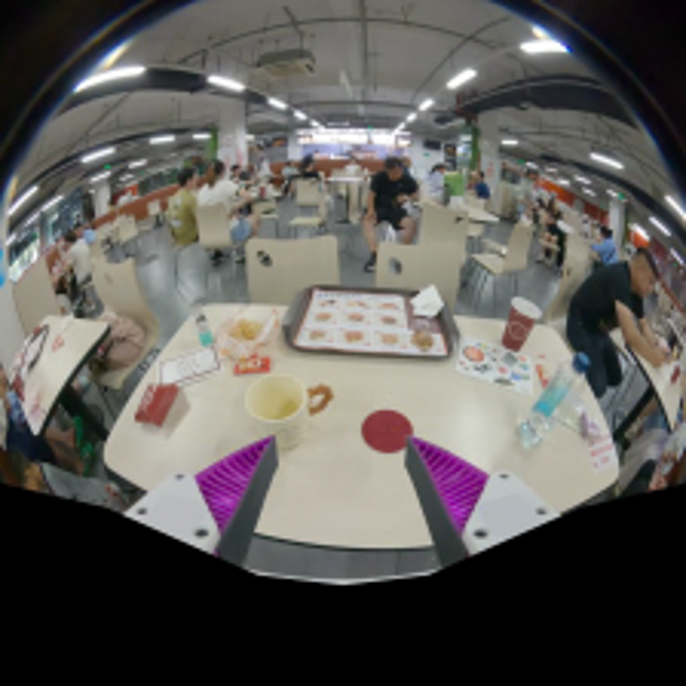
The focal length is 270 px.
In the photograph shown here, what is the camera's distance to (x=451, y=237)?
5.544 ft

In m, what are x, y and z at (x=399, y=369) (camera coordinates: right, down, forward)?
(0.119, 0.059, 0.568)

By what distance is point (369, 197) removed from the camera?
2447mm

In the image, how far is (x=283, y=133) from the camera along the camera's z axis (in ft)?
18.333

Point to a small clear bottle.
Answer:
[206,335]

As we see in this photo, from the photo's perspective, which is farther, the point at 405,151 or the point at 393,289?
the point at 405,151

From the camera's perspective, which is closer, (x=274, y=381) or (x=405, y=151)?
(x=274, y=381)

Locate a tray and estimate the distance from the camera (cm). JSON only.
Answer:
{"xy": [369, 323], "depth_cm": 68.3}

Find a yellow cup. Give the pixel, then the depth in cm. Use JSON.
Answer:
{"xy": [280, 402], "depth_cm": 43.3}

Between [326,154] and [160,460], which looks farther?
[326,154]

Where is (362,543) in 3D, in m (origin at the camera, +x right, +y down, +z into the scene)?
(0.026, 0.283, 0.294)

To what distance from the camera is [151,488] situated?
31.8 centimetres

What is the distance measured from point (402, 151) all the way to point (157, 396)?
7874mm

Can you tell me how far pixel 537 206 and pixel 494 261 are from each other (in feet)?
15.075

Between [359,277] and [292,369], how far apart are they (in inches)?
86.83

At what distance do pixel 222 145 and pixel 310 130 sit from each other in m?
2.463

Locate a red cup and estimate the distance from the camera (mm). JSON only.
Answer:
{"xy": [519, 323], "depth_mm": 555}

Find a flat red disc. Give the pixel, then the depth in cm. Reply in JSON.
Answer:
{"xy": [387, 433], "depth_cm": 44.3}

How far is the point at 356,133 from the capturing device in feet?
18.548

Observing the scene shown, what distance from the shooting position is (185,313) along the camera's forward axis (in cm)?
204.5

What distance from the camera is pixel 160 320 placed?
198.0 centimetres

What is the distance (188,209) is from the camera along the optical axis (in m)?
2.011
